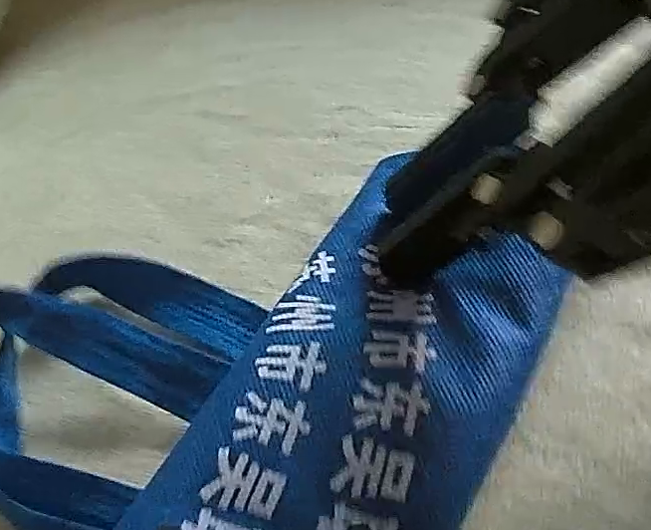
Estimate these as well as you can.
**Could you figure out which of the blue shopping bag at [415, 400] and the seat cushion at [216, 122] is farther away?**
The seat cushion, I'd say.

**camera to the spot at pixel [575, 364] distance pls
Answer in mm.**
I'd estimate 222 mm.

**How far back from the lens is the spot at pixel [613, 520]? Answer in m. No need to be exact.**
That's 0.19 m.

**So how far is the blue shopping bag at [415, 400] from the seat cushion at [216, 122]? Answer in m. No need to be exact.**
Around 0.23 m.

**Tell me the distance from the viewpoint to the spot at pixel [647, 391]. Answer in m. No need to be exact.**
About 0.21 m.

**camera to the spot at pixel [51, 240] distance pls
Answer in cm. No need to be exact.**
35 cm, roughly.

